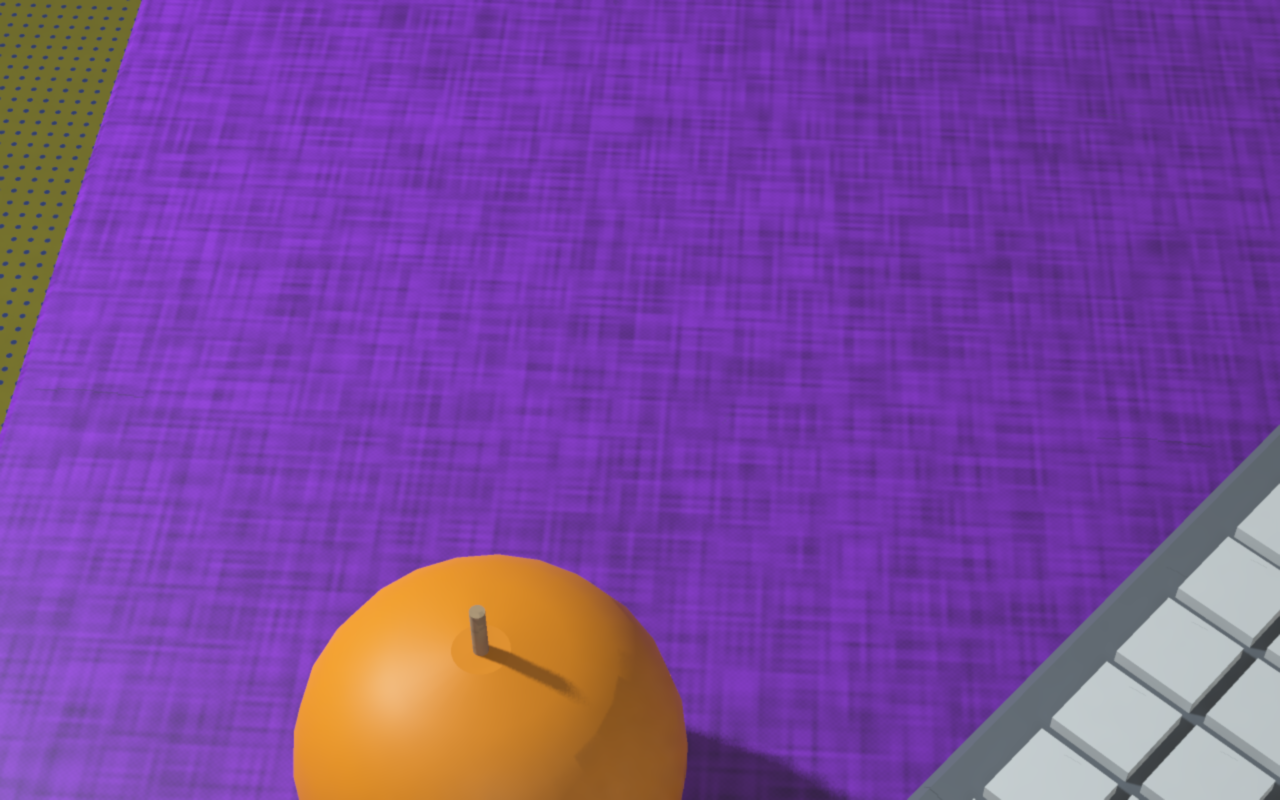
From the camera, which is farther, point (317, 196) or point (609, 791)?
point (317, 196)

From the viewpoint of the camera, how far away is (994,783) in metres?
0.372

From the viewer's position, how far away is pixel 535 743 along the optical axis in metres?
0.332

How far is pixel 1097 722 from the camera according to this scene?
379 millimetres

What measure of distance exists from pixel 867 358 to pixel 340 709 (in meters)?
0.160

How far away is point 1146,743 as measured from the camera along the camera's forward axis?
14.83 inches

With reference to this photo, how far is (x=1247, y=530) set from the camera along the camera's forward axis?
406 mm

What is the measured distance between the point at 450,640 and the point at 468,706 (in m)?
0.012

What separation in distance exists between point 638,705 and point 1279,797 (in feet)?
0.377

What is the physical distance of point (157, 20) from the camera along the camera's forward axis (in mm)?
528

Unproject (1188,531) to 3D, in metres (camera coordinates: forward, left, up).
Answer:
(0.410, -0.103, -0.025)

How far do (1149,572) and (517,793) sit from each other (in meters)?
0.137

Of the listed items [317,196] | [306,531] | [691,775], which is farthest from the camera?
[317,196]

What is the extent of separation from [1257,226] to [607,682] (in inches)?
8.47

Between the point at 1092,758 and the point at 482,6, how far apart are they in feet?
0.814

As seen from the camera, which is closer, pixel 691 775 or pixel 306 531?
pixel 691 775

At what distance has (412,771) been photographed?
13.04 inches

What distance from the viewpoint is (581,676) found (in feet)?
1.112

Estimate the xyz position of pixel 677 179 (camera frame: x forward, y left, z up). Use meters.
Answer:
(0.492, -0.008, 0.049)

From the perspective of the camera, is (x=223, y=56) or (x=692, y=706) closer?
(x=692, y=706)

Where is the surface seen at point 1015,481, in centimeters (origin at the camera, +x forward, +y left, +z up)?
(43.5, -7.5, -1.6)

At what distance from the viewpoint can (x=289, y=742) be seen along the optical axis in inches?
15.63

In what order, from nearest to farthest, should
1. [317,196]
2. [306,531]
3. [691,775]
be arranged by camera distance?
[691,775], [306,531], [317,196]
